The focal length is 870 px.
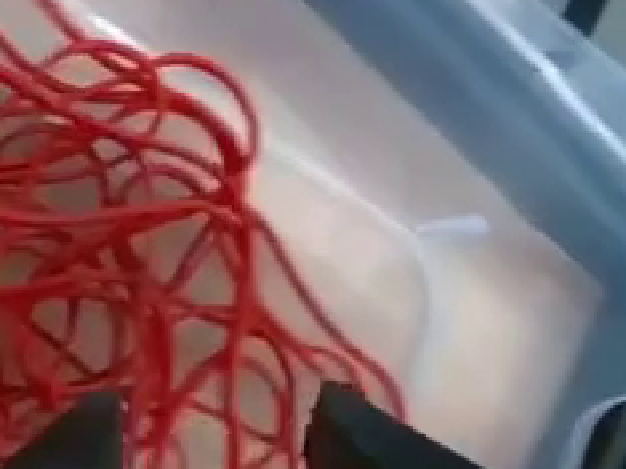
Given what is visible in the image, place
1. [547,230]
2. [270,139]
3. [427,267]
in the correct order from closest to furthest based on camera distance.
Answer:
[270,139] → [427,267] → [547,230]

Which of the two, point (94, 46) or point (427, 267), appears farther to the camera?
point (427, 267)

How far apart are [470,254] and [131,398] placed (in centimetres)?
10.8

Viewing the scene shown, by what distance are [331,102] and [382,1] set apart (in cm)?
2.7

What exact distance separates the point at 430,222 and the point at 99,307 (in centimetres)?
9.8

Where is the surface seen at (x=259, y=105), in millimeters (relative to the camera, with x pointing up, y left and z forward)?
(31, 14, 213)

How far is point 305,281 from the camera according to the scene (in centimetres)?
21.5

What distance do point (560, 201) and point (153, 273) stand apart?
121 mm

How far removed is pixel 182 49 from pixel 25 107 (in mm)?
44

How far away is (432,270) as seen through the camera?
23.8cm

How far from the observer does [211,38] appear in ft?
0.681

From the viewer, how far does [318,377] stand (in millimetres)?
212

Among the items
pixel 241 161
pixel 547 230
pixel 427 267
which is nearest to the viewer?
pixel 241 161

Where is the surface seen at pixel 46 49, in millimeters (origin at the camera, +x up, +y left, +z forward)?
(40, 57, 181)

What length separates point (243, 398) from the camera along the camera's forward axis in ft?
0.655

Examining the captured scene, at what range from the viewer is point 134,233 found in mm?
183

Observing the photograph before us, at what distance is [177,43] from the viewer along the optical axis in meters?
0.202

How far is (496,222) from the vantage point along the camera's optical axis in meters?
0.252

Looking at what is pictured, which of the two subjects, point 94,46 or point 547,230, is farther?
point 547,230

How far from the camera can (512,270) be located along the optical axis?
10.01 inches

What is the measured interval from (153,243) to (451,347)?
3.63 inches

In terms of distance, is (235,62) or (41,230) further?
(235,62)

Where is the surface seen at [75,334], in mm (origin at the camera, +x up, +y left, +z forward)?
(-21, 49, 174)
